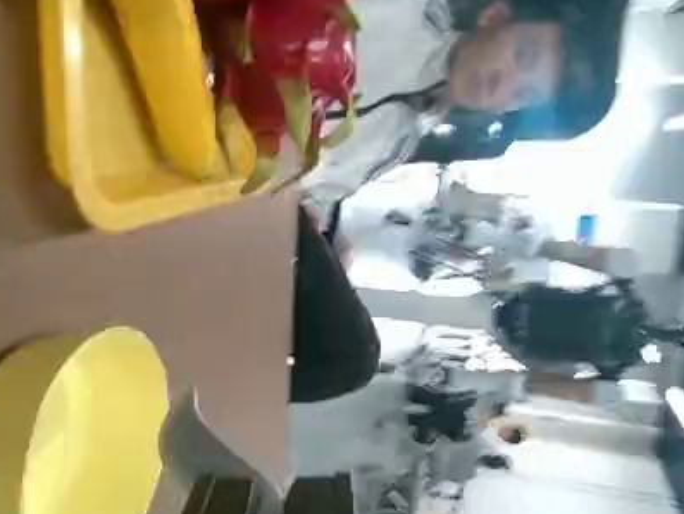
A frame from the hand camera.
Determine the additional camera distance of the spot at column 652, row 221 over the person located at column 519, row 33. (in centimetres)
500 centimeters
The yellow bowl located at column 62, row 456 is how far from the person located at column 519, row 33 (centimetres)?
100 centimeters
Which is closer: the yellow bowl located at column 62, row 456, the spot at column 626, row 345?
The yellow bowl located at column 62, row 456
